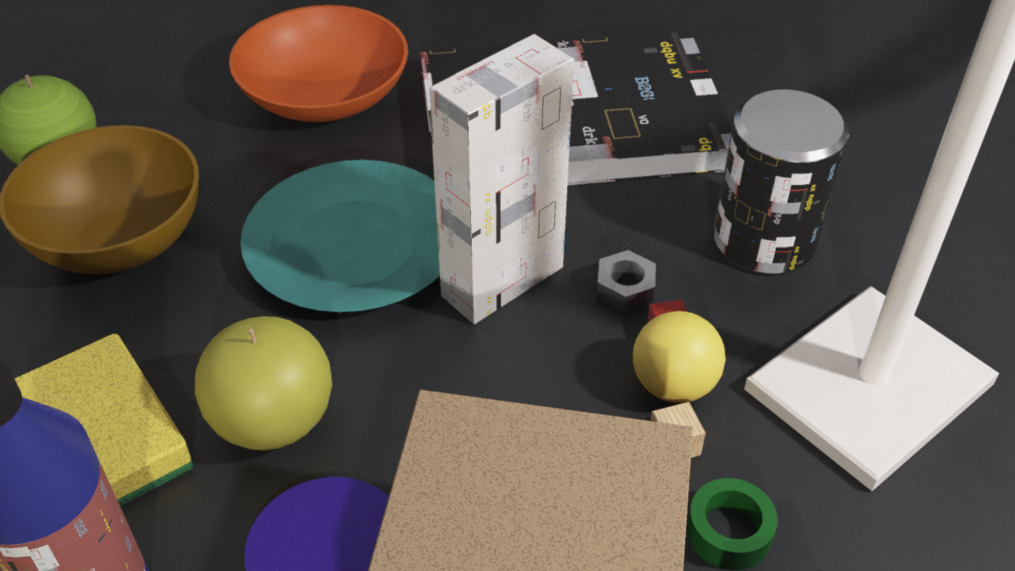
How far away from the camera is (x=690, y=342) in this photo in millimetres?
672

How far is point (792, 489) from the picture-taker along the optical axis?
2.180ft

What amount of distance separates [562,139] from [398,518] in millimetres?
276

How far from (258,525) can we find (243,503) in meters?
0.021

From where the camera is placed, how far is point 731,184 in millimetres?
755

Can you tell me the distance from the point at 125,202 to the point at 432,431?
1.247ft

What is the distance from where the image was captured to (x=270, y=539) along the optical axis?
0.636m

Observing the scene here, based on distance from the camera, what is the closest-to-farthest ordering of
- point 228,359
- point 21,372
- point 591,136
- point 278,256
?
point 228,359 < point 21,372 < point 278,256 < point 591,136

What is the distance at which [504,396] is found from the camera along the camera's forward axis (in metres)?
0.712

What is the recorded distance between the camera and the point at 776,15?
101.5cm

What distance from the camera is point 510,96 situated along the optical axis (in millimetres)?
643

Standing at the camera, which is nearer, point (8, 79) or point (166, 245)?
point (166, 245)

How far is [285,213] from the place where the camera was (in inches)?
32.08

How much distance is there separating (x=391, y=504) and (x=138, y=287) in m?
0.326

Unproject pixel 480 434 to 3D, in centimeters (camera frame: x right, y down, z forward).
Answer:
(-1.4, 7.6, 57.2)

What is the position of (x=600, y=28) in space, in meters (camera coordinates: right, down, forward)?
(0.083, -0.229, 1.000)

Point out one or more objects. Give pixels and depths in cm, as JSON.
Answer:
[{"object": "nut", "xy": [626, 271], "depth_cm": 77.6}, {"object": "bowl", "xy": [319, 62], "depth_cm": 95.5}]

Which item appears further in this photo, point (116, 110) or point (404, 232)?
point (116, 110)
